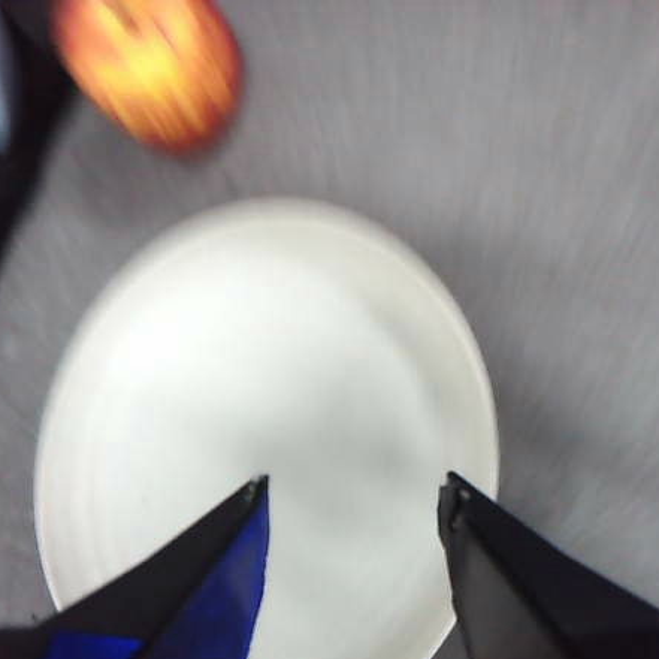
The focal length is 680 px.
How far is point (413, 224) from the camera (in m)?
0.283
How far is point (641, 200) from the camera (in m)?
0.249
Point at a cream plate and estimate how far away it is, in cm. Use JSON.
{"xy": [277, 339], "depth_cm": 29.3}
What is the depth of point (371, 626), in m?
0.254
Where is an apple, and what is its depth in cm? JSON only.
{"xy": [157, 63], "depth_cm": 27.9}
